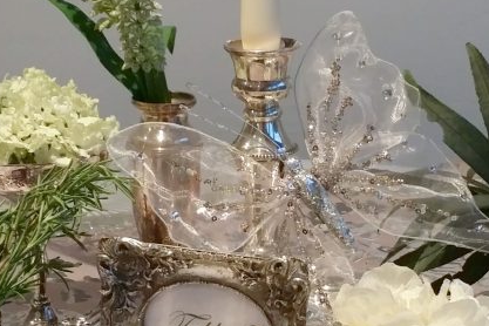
Input: Estimate the true distance between the silver candlestick near (262, 96) and the silver footed bowl near (41, 303). [inches] Number only.
Output: 8.1
Input: Say the depth of the silver candlestick. [inches] Number only.
Output: 44.2
Input: What's the depth of the silver footed bowl near (41, 303) in this frame? [inches] Number only.
Output: 47.4
